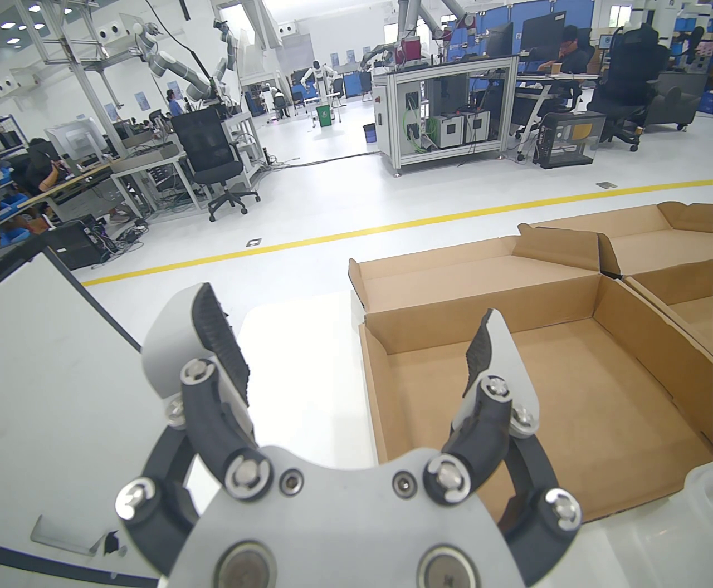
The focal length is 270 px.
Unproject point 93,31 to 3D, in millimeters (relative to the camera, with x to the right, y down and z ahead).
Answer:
(-3292, -3449, 2935)

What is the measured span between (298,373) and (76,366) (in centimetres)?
38.4

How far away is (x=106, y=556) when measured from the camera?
30.4 centimetres

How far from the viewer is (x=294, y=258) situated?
6.621 feet

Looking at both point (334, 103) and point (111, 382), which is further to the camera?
point (334, 103)

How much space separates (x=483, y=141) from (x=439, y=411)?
3.347 m

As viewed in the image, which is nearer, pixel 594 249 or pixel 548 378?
pixel 548 378

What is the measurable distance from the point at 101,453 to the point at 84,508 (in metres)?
0.088

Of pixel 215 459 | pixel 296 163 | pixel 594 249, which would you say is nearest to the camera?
pixel 215 459

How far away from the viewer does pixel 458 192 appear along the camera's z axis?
2356mm

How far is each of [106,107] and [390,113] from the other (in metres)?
3.995

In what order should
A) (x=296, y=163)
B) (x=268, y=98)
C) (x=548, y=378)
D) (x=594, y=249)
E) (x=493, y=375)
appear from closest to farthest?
(x=493, y=375)
(x=548, y=378)
(x=594, y=249)
(x=296, y=163)
(x=268, y=98)

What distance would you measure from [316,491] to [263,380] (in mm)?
353

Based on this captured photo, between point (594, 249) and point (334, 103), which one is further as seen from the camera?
point (334, 103)

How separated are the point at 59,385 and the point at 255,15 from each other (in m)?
6.850

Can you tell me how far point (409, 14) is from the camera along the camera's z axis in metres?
2.400

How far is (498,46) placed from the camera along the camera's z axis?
2366mm

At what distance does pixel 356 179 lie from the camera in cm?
304.7

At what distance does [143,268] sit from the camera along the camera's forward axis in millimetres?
2419

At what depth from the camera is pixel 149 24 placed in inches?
102.44

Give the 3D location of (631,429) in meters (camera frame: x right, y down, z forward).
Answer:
(0.282, 0.131, 0.238)

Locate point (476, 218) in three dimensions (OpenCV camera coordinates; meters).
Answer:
(0.973, -0.588, 1.975)

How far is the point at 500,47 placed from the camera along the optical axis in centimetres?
236.5
